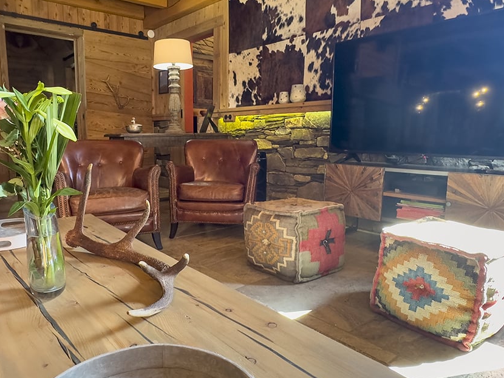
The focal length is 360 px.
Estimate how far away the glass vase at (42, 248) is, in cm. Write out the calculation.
Edge pixels: (43, 215), (49, 297)
Actual size ≈ 21.4 cm
Size in pixels = √((49 − 43)² + (297 − 215)²) = 82 px
Depth = focal length × actual size ÷ size in pixels = 360 × 21.4 ÷ 82 = 94.0 cm
